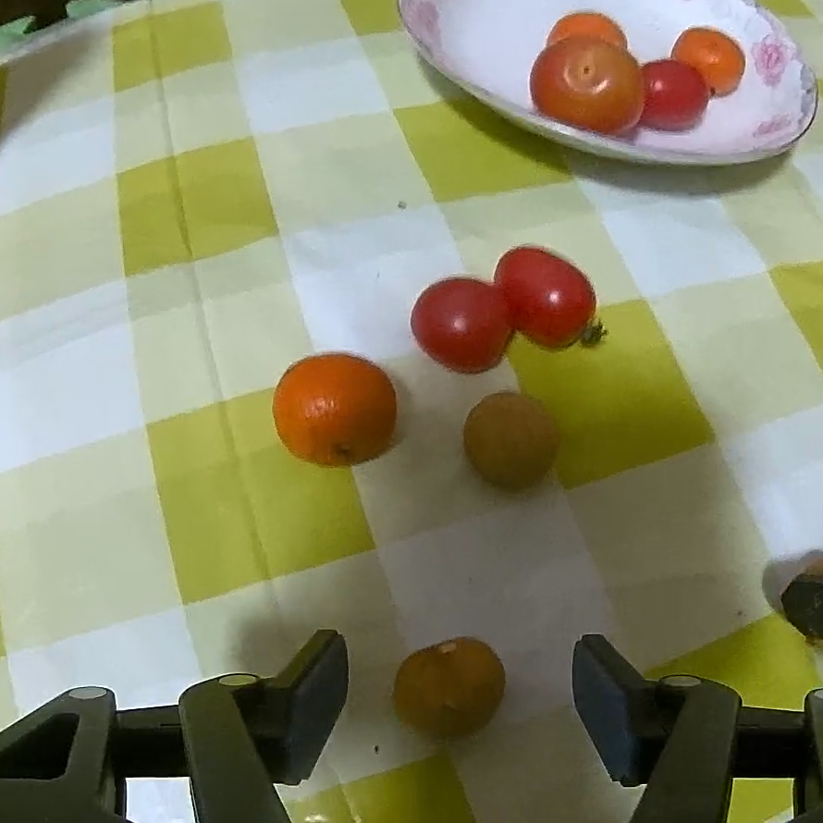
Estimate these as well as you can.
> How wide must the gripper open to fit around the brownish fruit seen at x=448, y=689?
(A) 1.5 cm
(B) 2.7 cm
B
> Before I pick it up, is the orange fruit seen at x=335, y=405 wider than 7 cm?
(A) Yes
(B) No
B
